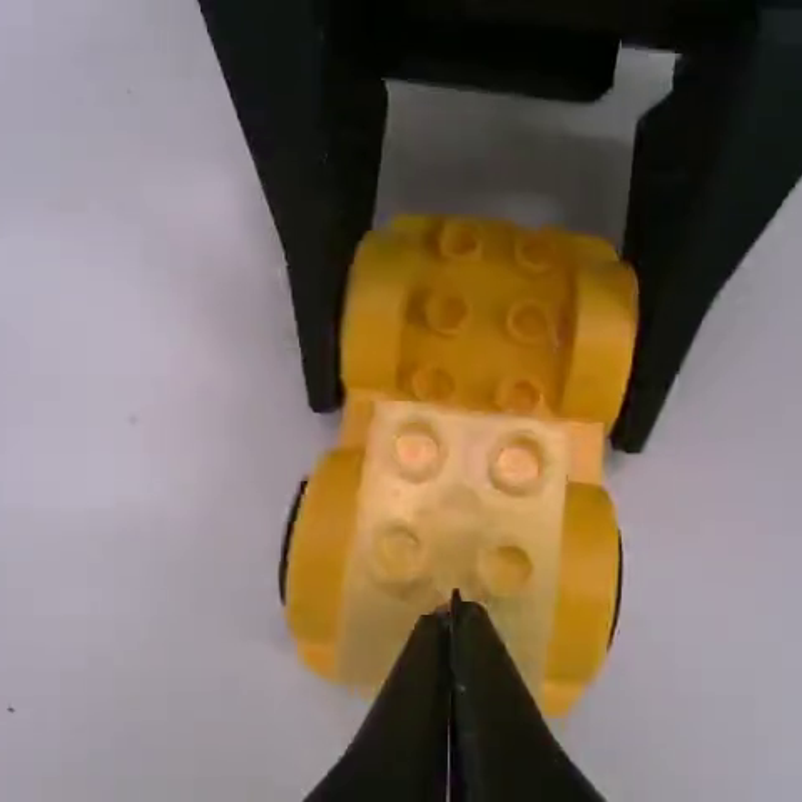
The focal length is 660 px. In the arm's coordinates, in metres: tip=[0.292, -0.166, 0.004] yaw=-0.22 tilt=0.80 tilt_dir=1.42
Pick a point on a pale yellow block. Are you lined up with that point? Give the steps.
Pale yellow block: pixel (440, 560)
Where the gripper would land, going straight down: (465, 642)
Offset right in the picture ≈ -0.002 m
Offset up in the picture ≈ 0.012 m
Picture right, in the arm's axes = (cos(yaw), sin(yaw)) = (cos(-0.22), sin(-0.22)) = (0.976, -0.218)
Picture up, in the arm's axes = (-sin(yaw), cos(yaw)) = (0.218, 0.976)
Move = offset right × picture right + offset up × picture up = -0.002 × (0.976, -0.218) + 0.012 × (0.218, 0.976) = (0.001, 0.012) m
New position = tip + move = (0.292, -0.166) + (0.001, 0.012) = (0.293, -0.154) m
Length of the move = √(0.001² + 0.012²) = 0.012 m
Lined up (within 0.02 m)? 0.012 < 0.02, so yes
